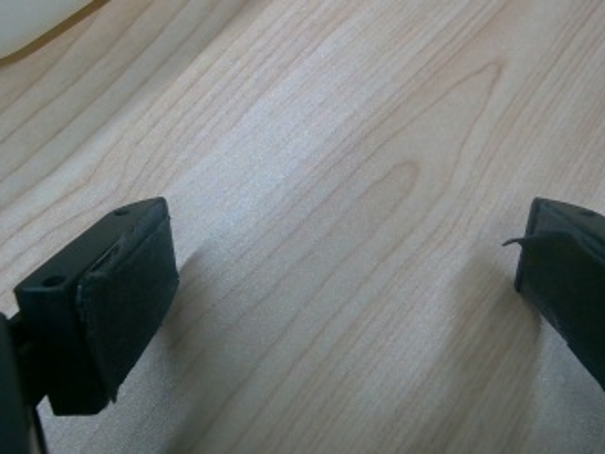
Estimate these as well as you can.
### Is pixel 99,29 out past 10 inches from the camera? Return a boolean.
False

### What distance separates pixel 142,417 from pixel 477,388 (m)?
0.074 metres.

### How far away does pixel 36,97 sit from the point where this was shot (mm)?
126 millimetres.

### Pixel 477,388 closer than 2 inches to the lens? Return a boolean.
False

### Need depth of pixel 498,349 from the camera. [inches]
3.7 inches.

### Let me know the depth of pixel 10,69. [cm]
13.1 centimetres.

